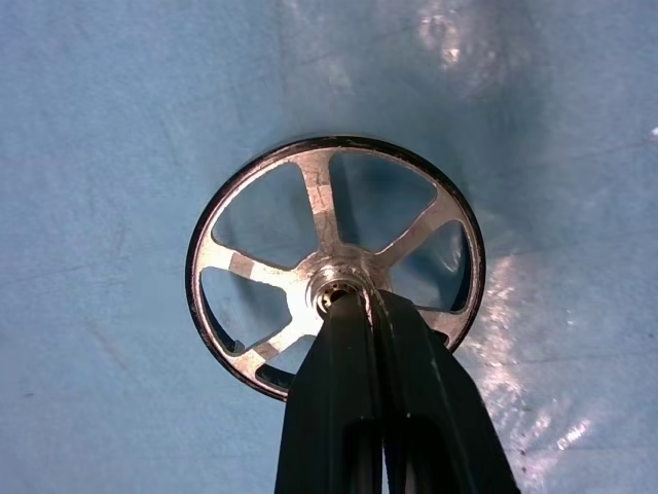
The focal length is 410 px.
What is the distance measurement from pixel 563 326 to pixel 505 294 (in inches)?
0.85

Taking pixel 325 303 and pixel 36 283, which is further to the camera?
pixel 36 283

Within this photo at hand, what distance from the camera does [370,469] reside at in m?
0.062

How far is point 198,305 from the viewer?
12.2 cm

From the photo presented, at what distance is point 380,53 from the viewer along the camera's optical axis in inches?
4.39

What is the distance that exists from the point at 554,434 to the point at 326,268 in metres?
0.108

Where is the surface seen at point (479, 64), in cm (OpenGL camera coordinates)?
(4.1, 5.1, -10.7)

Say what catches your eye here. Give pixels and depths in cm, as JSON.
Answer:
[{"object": "spoked rotor", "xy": [329, 262], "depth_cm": 10.6}]

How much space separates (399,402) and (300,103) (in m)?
0.090

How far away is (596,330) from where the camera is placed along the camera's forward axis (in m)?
0.125

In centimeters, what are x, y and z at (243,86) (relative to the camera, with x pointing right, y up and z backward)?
(-2.6, 5.1, -12.3)

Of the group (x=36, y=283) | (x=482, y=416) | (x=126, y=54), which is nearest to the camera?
(x=482, y=416)

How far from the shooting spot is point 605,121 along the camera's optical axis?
0.343 ft

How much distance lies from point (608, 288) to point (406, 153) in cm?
7.3

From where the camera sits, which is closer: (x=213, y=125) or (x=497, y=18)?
(x=497, y=18)

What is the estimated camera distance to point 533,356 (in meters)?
0.133

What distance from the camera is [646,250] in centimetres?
11.3

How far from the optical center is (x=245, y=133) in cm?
12.7
